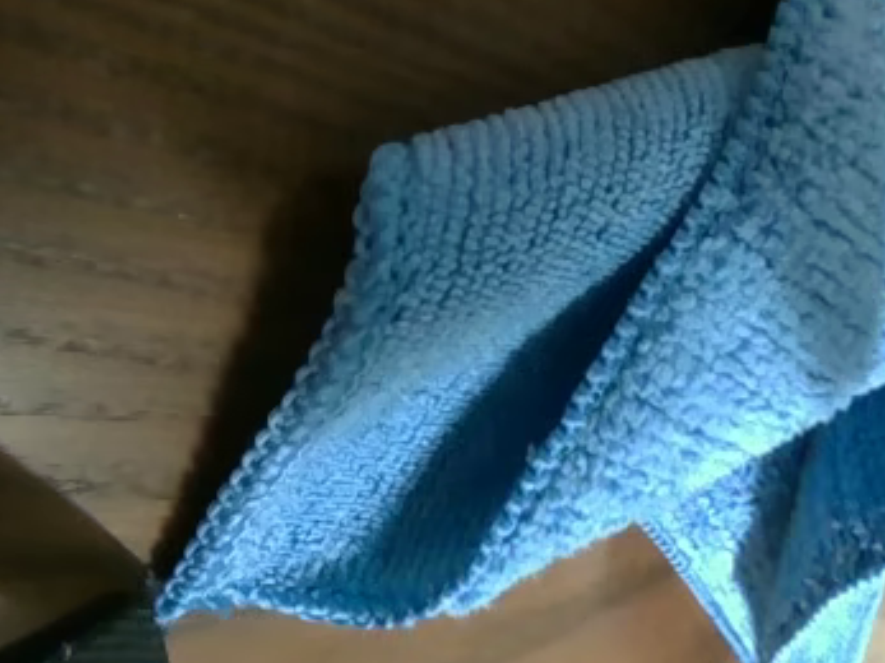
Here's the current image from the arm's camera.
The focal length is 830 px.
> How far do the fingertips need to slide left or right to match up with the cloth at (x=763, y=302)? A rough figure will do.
From here, 3 cm right.
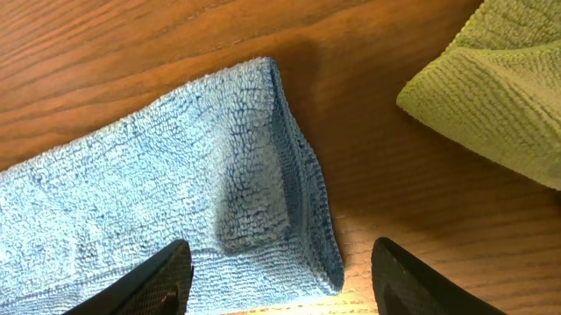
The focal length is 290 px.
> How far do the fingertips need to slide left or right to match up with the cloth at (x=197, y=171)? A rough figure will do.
From here, 4 cm left.
